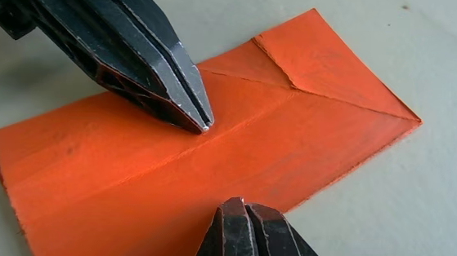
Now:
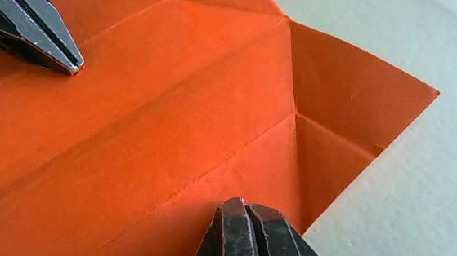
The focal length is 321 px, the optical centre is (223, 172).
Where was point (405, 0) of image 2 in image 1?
out of view
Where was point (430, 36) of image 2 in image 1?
out of view
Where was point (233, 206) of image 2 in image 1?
on the gripper
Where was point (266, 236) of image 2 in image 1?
on the gripper
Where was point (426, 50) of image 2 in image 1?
out of view
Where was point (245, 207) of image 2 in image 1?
on the gripper
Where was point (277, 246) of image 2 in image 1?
on the gripper
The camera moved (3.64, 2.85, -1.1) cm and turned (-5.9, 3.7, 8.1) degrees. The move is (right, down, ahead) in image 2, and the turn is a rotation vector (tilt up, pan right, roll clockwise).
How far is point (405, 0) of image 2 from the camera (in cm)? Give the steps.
In image 1: out of view, so can't triangulate
Estimated depth ~ 15.8 cm
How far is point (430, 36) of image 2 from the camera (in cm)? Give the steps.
In image 1: out of view, so can't triangulate
Estimated depth ~ 14.8 cm
